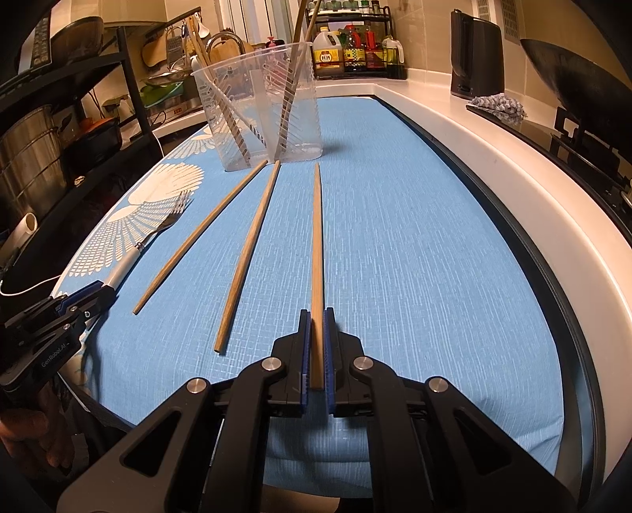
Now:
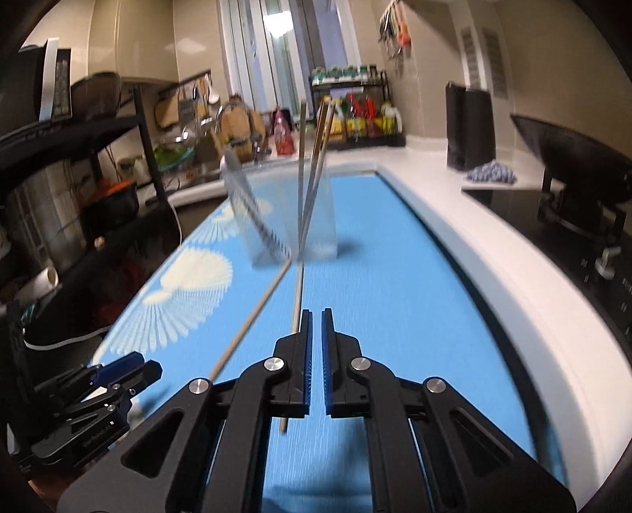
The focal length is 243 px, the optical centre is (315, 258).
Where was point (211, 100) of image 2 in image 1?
[201, 35]
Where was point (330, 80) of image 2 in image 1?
[328, 12]
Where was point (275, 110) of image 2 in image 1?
[269, 41]
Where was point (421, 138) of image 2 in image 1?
[423, 70]
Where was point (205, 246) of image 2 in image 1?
[180, 160]
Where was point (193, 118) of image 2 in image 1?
[182, 55]
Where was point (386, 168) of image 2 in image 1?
[385, 89]
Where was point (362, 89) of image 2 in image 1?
[362, 22]
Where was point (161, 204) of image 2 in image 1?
[145, 136]
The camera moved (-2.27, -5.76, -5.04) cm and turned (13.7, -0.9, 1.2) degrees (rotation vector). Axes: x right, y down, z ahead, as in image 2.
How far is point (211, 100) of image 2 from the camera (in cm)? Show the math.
In image 1: (201, 35)
Lens distortion: too large to triangulate
Depth: about 108.0 cm
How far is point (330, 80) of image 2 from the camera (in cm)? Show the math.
In image 1: (328, 12)
Lens distortion: too large to triangulate
Depth: about 95.2 cm
